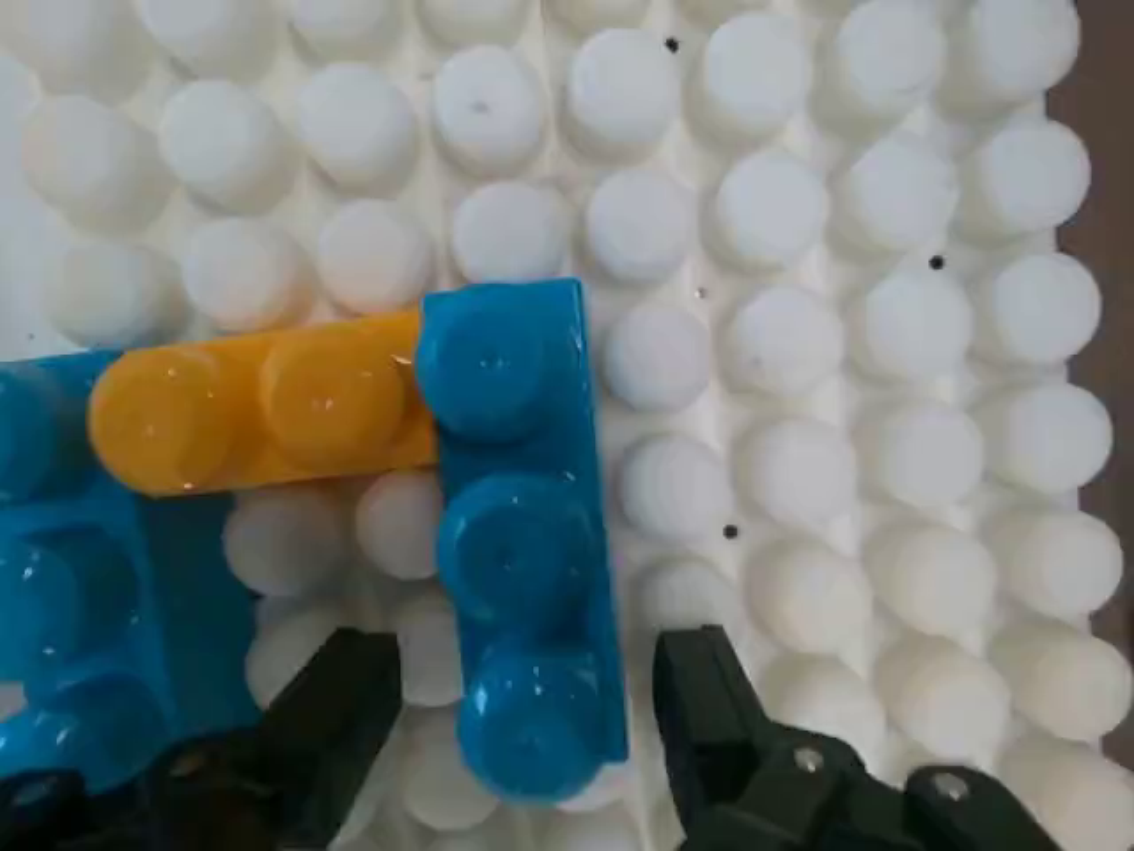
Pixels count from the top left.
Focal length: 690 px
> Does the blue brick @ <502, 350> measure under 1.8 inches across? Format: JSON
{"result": true}
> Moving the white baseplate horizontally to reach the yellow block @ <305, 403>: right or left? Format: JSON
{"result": "left"}
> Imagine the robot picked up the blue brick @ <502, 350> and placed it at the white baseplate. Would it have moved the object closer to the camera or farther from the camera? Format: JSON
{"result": "farther"}
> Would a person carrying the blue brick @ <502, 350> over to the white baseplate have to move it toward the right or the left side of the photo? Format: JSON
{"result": "right"}
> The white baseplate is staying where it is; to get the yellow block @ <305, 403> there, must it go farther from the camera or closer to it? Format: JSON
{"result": "farther"}
